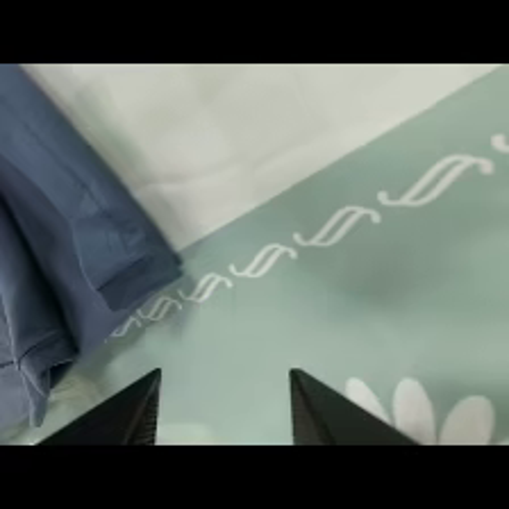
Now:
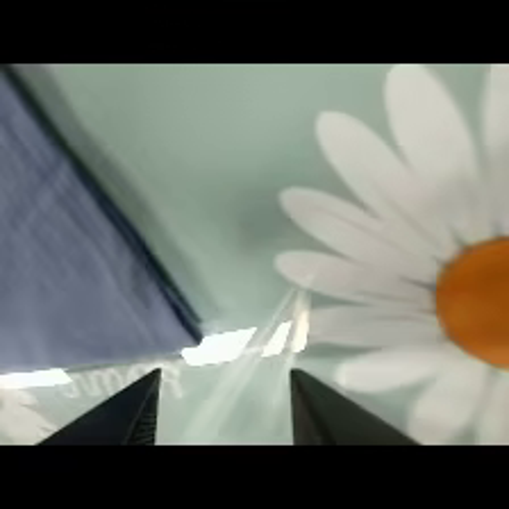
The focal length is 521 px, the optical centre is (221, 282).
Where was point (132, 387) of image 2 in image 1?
on the gripper
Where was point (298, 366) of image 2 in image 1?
moved
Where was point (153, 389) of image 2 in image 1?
on the gripper
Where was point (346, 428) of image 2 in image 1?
on the gripper
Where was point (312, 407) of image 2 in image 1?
on the gripper
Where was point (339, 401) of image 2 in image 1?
on the gripper
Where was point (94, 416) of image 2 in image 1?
on the gripper
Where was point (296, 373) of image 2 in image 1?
on the gripper
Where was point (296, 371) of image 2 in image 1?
on the gripper
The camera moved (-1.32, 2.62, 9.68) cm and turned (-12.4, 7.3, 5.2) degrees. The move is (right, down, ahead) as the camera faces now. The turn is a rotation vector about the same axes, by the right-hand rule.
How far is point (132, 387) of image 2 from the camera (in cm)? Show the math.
Match in image 1: it moves with the camera, so can't triangulate
Depth by eye ≈ 17.2 cm
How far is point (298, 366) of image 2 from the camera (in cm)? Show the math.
Match in image 1: it moved, so can't triangulate
Depth by eye ≈ 18.4 cm
